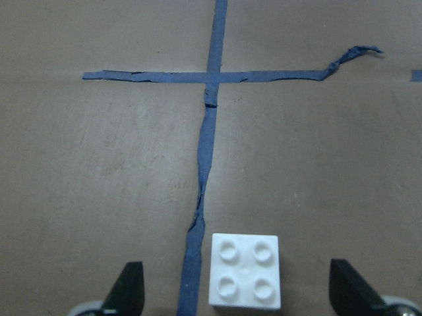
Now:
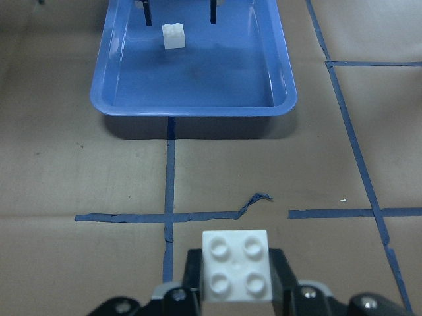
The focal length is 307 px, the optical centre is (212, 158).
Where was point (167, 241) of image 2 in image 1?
[208, 106]
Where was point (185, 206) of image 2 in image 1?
[239, 63]
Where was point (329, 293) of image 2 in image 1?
on the gripper
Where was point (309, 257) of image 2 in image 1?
out of view
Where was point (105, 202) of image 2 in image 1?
[124, 58]
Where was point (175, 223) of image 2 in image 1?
[221, 84]
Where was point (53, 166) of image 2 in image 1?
[65, 19]
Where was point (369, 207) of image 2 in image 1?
out of view
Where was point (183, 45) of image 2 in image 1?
out of view
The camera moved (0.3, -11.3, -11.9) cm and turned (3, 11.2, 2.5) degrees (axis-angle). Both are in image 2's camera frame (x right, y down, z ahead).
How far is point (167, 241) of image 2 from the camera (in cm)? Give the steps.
Same point in image 1: (208, 106)
Lens distortion: small
Corrected for the turn = (208, 106) rotated by (-3, -11.2, -2.5) degrees = (145, 123)
Shift in y = 123 - 241 = -118 px
Pixels from centre = 123 - 158 = -35 px
Depth = (focal length · move down - pixels from centre · move ahead) / shift = (307 · (-11.3) - (-35) · (-11.9)) / (-118) = (-3469.1 - 416.5) / (-118) = -3885.6 / (-118) = 32.9 cm
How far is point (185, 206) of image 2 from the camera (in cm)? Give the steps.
Same point in image 1: (239, 63)
Lens distortion: small
Corrected for the turn = (239, 63) rotated by (-3, -11.2, -2.5) degrees = (175, 80)
Shift in y = 80 - 206 = -126 px
Pixels from centre = 80 - 158 = -78 px
Depth = (focal length · move down - pixels from centre · move ahead) / shift = (307 · (-11.3) - (-78) · (-11.9)) / (-126) = (-3469.1 - 928.2) / (-126) = -4397.3 / (-126) = 34.9 cm
